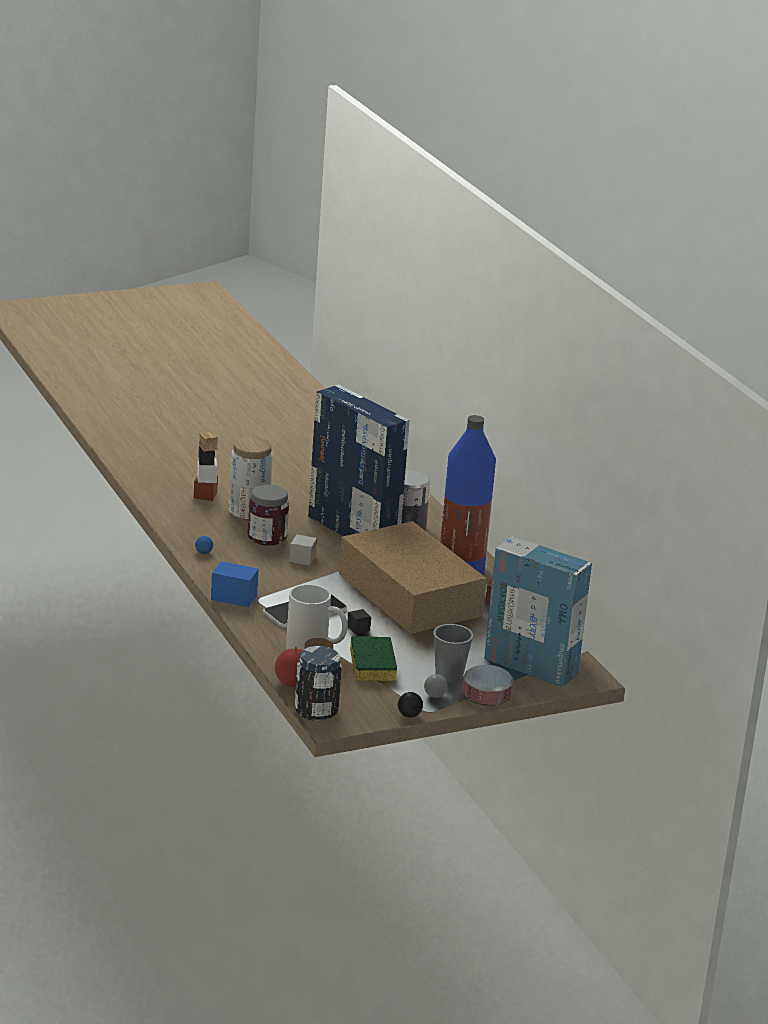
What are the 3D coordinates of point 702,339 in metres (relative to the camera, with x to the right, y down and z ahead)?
(0.951, -0.515, 7.145)

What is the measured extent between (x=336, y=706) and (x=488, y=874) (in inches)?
50.86

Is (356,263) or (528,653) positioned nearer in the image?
(528,653)

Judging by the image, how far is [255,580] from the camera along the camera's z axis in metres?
4.31

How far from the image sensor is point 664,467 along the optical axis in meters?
4.44

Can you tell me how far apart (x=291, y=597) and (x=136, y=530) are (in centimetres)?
239.7

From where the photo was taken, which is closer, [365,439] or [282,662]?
[282,662]

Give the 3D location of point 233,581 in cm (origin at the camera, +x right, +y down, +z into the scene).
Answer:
(-26.9, 12.4, 428.3)

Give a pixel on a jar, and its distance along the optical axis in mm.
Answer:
(318, 683), 3928 mm

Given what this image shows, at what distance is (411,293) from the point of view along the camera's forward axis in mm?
5358

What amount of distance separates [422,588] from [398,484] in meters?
0.31

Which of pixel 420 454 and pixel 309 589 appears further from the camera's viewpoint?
pixel 420 454

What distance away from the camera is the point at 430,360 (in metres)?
5.31

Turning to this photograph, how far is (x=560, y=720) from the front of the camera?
4.95 meters

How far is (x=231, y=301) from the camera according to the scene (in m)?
5.61

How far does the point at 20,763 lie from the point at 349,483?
4.315ft

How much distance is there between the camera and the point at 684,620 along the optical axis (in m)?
4.44

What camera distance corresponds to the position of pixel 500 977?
15.825 ft
